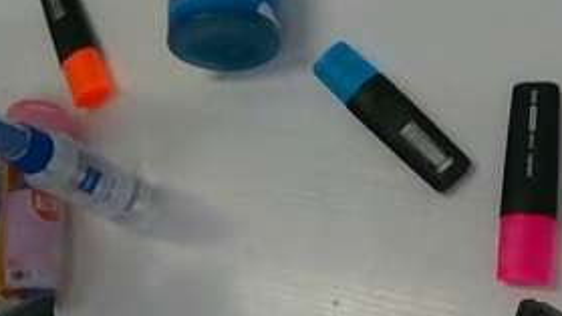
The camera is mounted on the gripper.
[INFO] width across the pink highlighter at (528, 208): 2.6 cm
[INFO] the pink highlighter at (528, 208) max extent: 10.4 cm
[INFO] distance from camera to the pink highlighter at (528, 208): 38.5 cm
